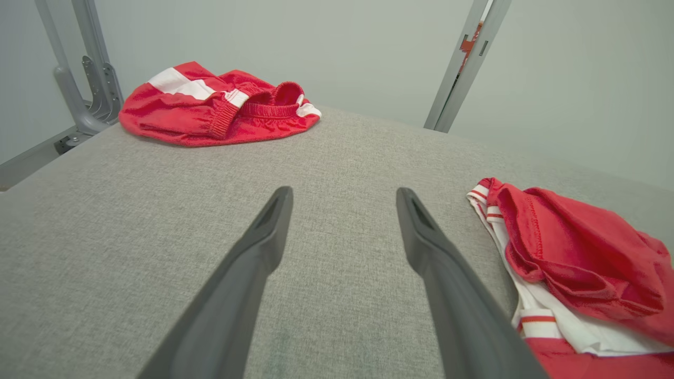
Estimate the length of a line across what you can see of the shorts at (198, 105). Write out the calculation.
Actual size: about 25.6 cm
Edge pixels: (132, 92), (309, 127)
Size in the image = sqrt((309 - 132)^2 + (127 - 92)^2) = 180 px
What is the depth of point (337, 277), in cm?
18.6
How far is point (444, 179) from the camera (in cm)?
30.5
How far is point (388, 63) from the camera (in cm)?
66.0
